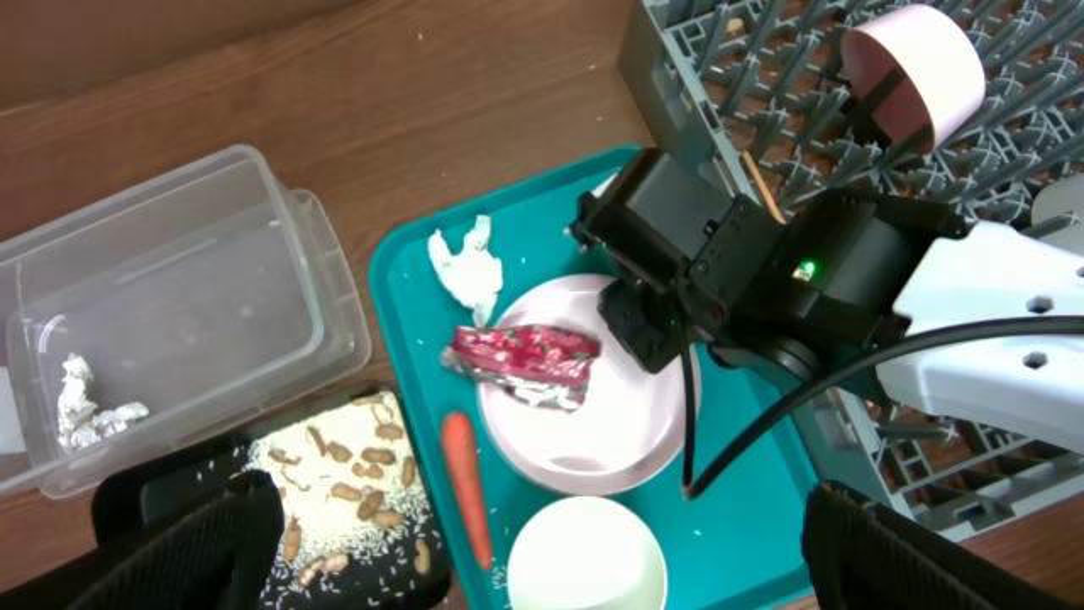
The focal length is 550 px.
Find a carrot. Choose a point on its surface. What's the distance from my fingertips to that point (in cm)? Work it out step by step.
Where the fingertips would meet: pixel (539, 501), depth ≈ 9.5 cm
Carrot: pixel (464, 483), depth ≈ 45.4 cm
Forward = object depth - fingertip depth = 45.4 - 9.5 = 35.9 cm
Right of the fingertips ≈ -6.5 cm
Down from the fingertips ≈ 11.3 cm
Straight-line distance = sqrt(forward^2 + right^2 + down^2) = sqrt(35.9^2 + (-6.5)^2 + 11.3^2) = 38.2 cm
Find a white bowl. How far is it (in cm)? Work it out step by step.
Location: (585, 560)
Edges: (510, 553), (663, 553)
Size in the image = 663 - 510 = 153 px
True size ≈ 11.5 cm
Distance from the camera = focal length * true size / size in the image = 550 * 11.5 / 153 = 41.3 cm
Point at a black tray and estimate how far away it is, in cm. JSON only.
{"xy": [415, 566], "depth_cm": 46.0}
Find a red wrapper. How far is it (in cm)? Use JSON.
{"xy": [520, 353], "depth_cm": 45.4}
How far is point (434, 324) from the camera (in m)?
0.50
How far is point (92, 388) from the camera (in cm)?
48.8
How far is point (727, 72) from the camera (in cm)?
51.8
